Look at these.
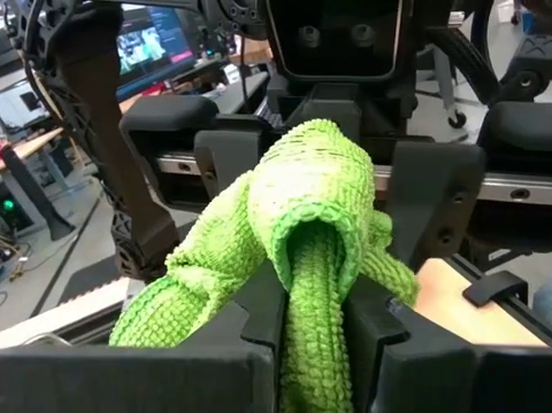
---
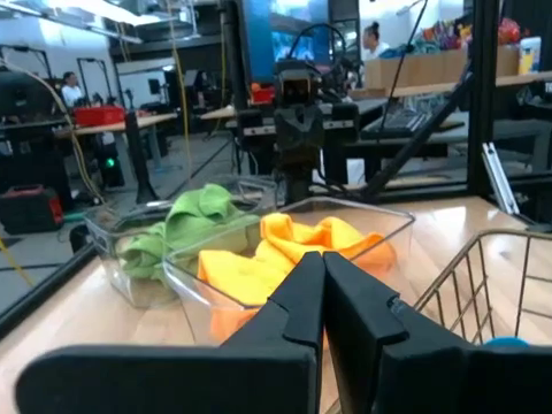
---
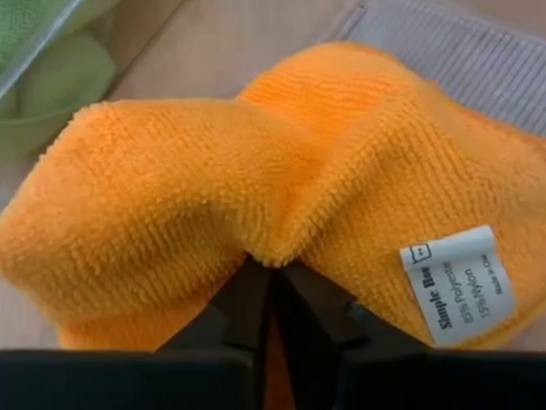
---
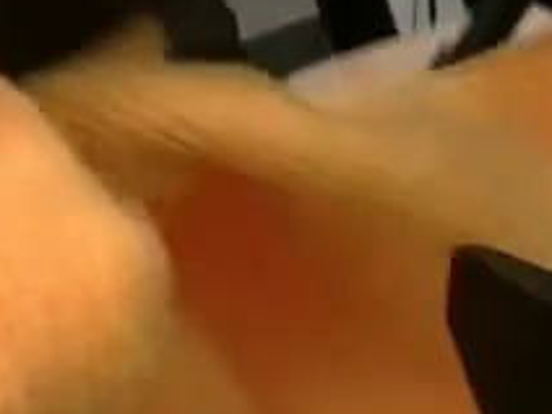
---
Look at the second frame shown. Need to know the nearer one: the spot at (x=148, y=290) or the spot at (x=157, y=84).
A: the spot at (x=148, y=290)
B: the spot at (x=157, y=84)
A
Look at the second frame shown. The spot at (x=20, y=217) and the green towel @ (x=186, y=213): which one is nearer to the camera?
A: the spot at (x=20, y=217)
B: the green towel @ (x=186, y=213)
B
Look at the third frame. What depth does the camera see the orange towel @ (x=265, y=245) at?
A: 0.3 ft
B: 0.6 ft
A
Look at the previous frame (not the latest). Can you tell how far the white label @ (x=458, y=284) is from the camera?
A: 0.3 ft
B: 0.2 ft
A
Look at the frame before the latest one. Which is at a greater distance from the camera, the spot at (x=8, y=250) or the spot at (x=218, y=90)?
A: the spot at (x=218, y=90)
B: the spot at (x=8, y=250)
A
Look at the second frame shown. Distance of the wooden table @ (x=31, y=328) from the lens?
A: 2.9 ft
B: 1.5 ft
B
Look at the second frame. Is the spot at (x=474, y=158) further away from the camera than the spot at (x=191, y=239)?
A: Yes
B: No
A
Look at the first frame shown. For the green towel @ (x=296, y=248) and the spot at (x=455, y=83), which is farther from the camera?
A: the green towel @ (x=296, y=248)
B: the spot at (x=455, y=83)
B
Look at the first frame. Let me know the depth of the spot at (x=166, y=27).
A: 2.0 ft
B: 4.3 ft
B
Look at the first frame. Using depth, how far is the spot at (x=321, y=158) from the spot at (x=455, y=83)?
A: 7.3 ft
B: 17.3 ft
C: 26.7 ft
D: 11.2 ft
D
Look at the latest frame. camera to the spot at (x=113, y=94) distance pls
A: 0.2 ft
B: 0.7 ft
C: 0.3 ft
C
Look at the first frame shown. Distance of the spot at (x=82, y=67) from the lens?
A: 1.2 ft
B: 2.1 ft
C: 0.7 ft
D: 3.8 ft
A
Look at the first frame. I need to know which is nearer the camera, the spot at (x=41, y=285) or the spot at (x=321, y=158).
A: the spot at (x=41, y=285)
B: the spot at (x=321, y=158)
B
